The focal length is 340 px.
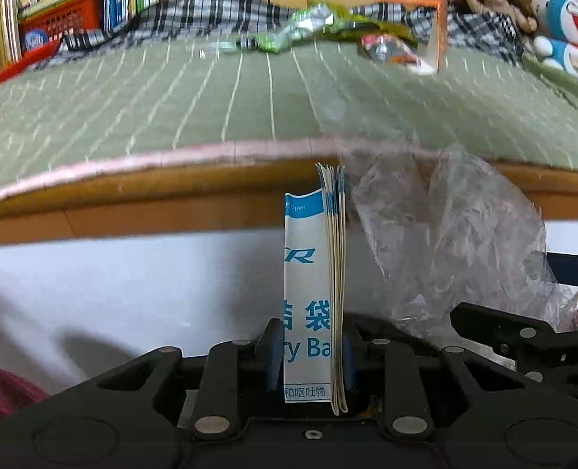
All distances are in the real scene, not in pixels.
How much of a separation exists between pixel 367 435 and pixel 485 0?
83.3cm

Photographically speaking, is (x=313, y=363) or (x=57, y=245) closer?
(x=313, y=363)

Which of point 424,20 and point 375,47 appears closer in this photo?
point 375,47

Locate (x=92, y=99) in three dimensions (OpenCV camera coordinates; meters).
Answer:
(-0.197, -0.134, 0.275)

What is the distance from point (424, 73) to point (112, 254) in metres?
0.38

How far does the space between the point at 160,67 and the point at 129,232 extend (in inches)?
7.94

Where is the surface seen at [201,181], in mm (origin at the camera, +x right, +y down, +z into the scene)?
(-55, -33, 205)

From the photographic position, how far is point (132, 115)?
0.24 meters

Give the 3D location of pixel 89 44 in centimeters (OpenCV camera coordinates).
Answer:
(-42.5, -39.8, 53.1)

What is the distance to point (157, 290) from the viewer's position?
0.33 meters

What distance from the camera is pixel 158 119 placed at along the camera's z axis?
0.23 metres

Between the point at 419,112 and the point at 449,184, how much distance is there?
0.10 meters

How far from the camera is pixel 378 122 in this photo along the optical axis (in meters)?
0.22

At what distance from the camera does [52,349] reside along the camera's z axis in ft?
1.37

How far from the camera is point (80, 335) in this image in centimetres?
39.0

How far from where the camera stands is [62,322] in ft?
1.21

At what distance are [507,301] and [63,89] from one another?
477 millimetres

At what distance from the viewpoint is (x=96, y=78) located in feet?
1.09

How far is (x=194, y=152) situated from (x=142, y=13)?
633 millimetres

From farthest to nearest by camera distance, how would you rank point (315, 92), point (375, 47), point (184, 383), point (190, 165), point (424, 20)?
point (424, 20)
point (375, 47)
point (315, 92)
point (190, 165)
point (184, 383)

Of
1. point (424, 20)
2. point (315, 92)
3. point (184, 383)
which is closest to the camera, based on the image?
point (184, 383)

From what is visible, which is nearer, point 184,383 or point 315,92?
point 184,383

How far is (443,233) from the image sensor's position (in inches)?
6.04
